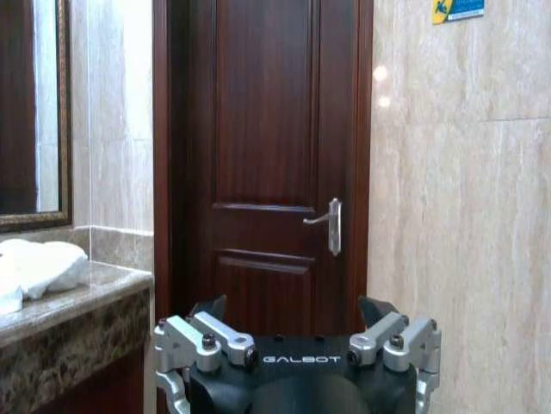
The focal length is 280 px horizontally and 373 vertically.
Depth to the spot at pixel (125,159), please. I need it in inches.
Answer:
47.8 inches
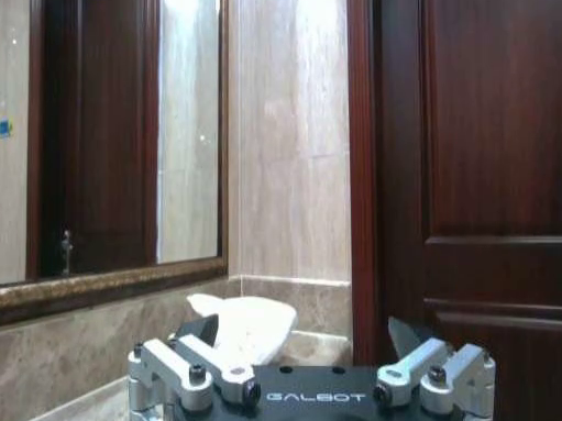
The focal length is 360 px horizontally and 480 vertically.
Depth to the spot at pixel (318,215), please. I need it in inches.
Answer:
44.5 inches
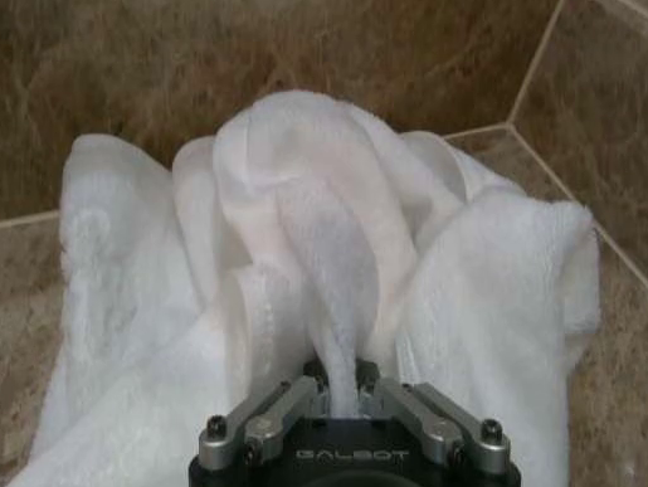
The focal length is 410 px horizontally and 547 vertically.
Depth to the spot at pixel (428,20), please. I need it in inches.
Answer:
12.5 inches
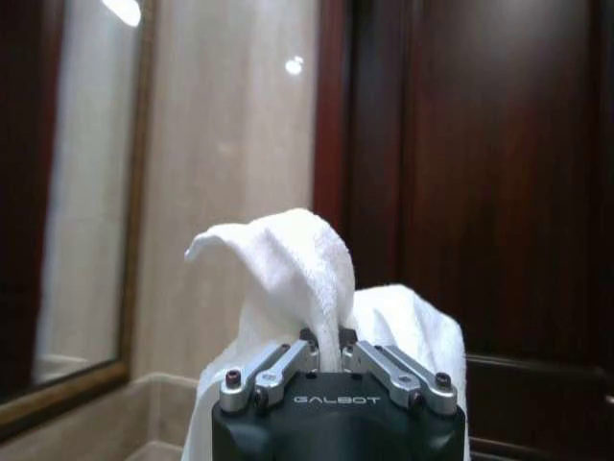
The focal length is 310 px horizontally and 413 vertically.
Depth to the spot at pixel (472,262), please. I need it in inches.
Answer:
29.5 inches
